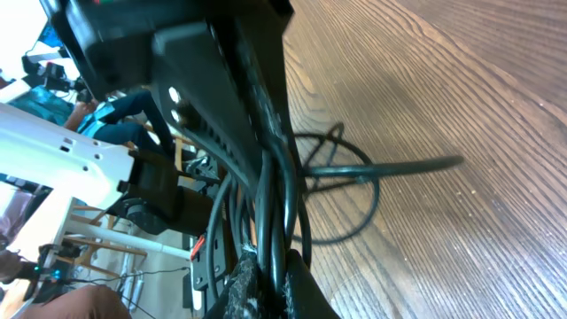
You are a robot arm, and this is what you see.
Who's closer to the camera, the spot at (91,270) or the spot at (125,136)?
spot at (125,136)
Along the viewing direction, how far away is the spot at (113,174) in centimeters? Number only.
31.1
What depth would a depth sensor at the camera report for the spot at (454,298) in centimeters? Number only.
21.5
